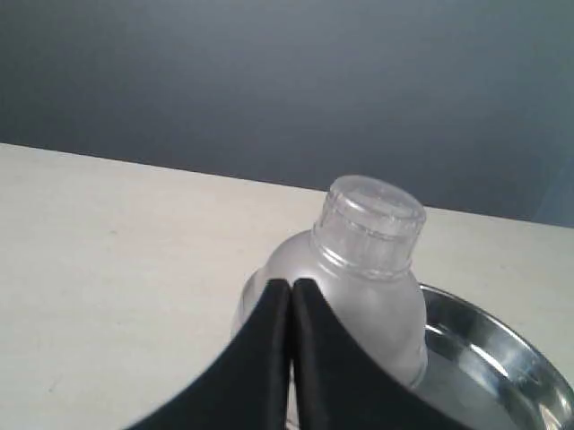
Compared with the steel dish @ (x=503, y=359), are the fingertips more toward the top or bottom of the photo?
The fingertips are nearer the top of the photo than the steel dish @ (x=503, y=359).
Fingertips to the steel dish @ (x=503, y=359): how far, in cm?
Distance is 41.1 centimetres.
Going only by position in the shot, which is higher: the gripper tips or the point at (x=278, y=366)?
In the shot, the gripper tips appear higher than the point at (x=278, y=366).
